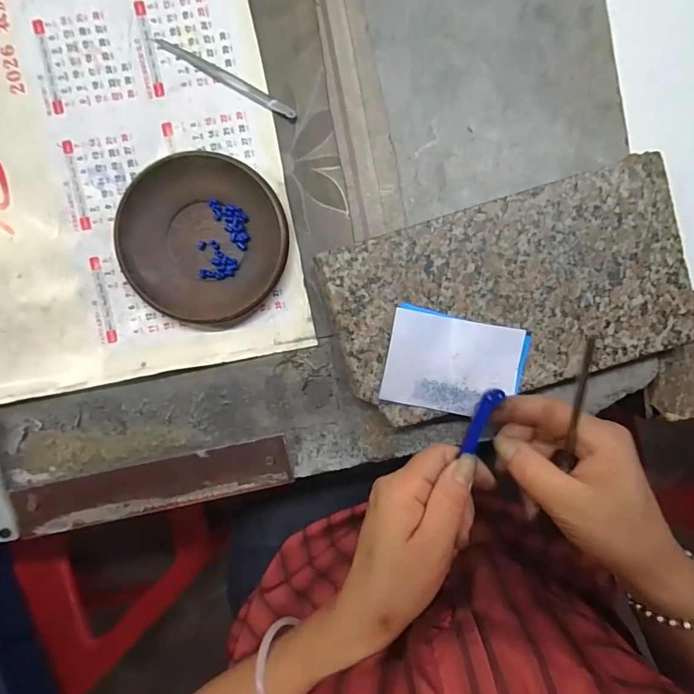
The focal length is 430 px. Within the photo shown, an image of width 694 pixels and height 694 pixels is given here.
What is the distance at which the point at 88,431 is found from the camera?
13.51 inches

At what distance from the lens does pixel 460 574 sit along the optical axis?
0.276 metres

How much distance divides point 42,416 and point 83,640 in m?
0.469

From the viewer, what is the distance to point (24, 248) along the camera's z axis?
0.335 meters

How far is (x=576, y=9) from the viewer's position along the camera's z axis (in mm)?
290

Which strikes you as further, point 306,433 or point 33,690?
point 33,690

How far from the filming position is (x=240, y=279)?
1.034 ft

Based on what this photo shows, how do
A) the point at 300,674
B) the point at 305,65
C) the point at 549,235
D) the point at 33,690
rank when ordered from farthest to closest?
1. the point at 33,690
2. the point at 305,65
3. the point at 549,235
4. the point at 300,674

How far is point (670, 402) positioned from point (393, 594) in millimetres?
256

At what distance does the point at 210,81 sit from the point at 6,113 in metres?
0.144

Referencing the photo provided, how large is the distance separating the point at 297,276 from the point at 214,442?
0.139 m

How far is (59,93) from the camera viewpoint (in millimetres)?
324

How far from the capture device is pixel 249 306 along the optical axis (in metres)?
0.306

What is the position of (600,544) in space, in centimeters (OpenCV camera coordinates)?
(14.2, 11.0, 22.4)

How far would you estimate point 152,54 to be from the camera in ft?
1.042

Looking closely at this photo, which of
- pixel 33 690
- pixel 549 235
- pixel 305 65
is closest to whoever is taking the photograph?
pixel 549 235

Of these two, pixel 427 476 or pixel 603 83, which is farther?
pixel 603 83

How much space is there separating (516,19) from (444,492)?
328 mm

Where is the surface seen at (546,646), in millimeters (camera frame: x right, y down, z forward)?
(104, 155, 211)

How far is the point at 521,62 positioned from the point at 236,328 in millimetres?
281

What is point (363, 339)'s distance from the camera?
29.6 centimetres

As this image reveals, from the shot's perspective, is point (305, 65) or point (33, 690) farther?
point (33, 690)

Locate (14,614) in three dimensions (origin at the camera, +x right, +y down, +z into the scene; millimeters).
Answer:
(-373, 305, 527)
